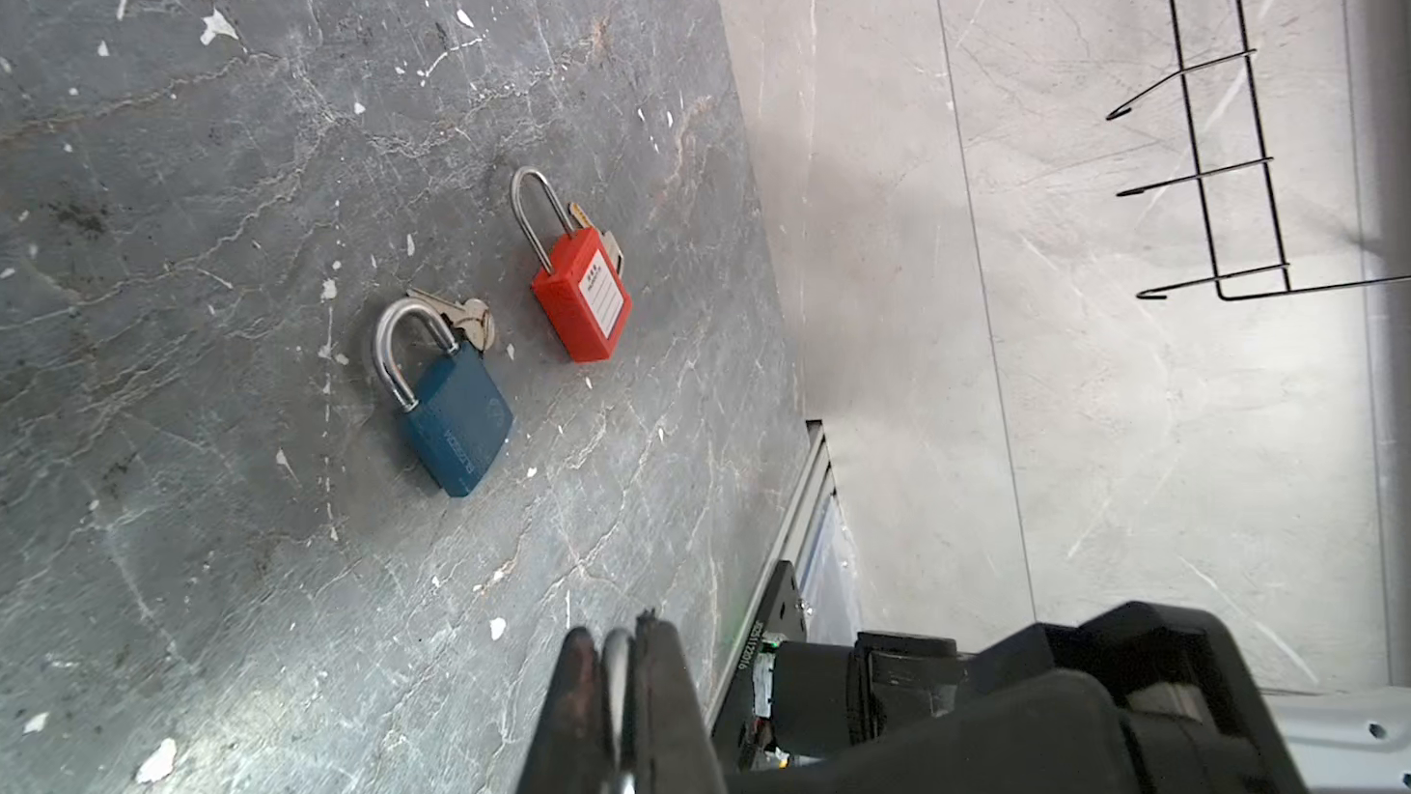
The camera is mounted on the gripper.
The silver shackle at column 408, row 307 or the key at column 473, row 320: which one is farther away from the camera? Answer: the key
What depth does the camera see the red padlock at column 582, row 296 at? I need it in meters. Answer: 0.28 meters
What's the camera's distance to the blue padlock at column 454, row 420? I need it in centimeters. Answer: 22 centimeters
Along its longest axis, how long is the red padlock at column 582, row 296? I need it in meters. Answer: 0.09 meters
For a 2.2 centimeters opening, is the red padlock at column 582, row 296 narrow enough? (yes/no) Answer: no
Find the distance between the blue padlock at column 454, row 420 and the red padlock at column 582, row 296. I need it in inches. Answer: 3 inches
